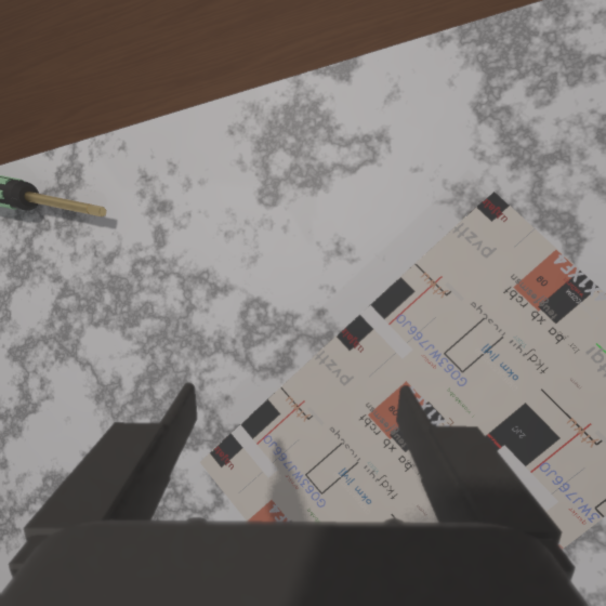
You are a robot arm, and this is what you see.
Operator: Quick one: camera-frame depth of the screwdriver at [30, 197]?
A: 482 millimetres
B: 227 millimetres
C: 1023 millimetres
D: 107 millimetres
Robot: B
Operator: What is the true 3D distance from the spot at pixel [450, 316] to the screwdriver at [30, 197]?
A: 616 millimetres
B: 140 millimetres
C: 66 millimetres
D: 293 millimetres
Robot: D
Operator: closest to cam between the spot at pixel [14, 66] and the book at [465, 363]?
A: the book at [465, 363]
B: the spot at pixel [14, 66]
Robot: A
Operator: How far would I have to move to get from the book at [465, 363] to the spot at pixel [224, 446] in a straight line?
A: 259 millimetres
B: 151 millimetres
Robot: B
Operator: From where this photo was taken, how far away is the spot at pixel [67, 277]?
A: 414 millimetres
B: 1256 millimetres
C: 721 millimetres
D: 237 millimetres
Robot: D
